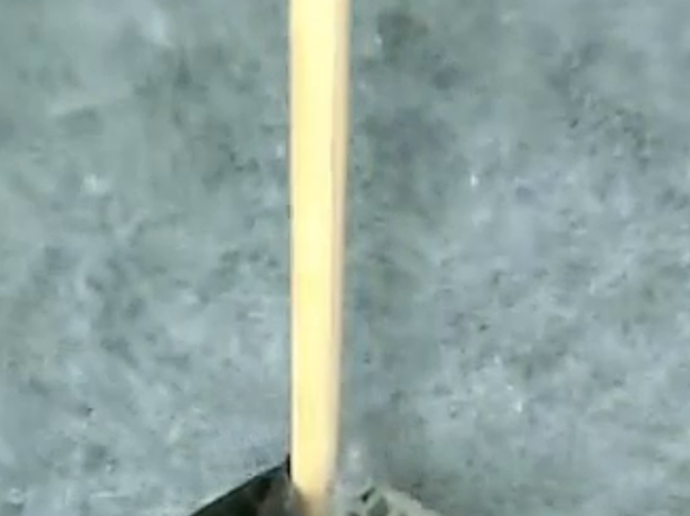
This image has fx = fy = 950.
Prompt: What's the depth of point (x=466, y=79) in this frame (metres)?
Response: 0.104 metres.

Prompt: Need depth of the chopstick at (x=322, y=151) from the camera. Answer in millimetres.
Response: 105 millimetres.

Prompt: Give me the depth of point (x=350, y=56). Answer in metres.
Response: 0.102 metres.

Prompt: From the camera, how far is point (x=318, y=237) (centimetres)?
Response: 10.9 centimetres.

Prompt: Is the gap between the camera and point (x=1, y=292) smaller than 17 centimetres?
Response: Yes.

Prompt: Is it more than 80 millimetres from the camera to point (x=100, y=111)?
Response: Yes.

